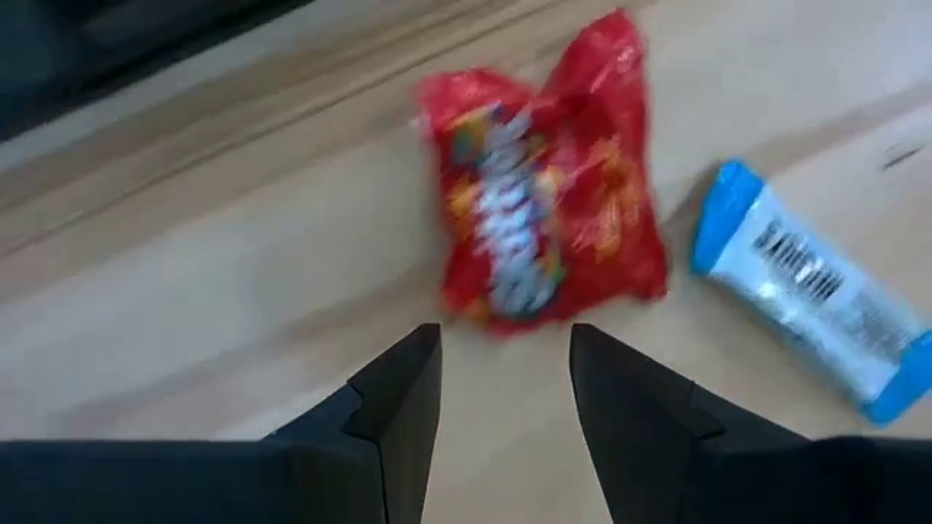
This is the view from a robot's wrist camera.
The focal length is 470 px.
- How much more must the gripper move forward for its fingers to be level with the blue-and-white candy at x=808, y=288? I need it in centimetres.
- 3 centimetres.
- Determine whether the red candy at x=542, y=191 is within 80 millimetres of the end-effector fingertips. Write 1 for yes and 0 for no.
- 1
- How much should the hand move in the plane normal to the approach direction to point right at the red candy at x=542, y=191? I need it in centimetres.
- The gripper should go 1 centimetre right and 3 centimetres up.
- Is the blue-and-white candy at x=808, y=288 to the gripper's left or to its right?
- Right, judging by the image.
